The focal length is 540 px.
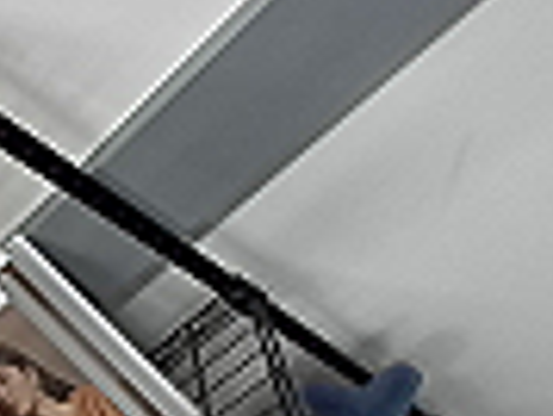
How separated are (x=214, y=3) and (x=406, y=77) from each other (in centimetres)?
20.9

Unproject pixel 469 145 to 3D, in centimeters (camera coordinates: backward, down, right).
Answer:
(-61.4, -6.8, 20.6)

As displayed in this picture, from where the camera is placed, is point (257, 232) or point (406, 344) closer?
point (257, 232)

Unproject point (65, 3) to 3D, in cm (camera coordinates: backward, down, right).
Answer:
(-43.0, -17.1, -17.6)

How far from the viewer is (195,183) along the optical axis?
20.48 inches

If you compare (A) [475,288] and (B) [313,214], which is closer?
(B) [313,214]

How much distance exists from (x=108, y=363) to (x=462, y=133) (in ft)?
1.415

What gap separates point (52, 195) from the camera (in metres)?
0.505

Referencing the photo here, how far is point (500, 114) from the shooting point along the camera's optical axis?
1.972ft

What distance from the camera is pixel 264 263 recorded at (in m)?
0.635

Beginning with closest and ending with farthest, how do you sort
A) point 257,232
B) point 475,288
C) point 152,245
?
point 152,245 < point 257,232 < point 475,288

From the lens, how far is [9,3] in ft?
1.375

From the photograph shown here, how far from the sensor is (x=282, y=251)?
0.633m

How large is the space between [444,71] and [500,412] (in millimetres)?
583

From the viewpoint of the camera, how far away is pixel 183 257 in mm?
517

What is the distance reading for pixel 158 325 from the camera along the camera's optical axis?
25.23 inches

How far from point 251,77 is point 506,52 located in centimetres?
26.5

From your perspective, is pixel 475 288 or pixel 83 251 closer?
pixel 83 251

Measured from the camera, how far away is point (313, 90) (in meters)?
0.509

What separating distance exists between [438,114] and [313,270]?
22.3 centimetres

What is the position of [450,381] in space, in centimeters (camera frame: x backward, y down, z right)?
(-82.1, 25.1, 24.8)

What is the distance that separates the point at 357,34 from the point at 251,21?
9.9cm

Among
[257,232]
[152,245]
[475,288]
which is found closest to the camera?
[152,245]
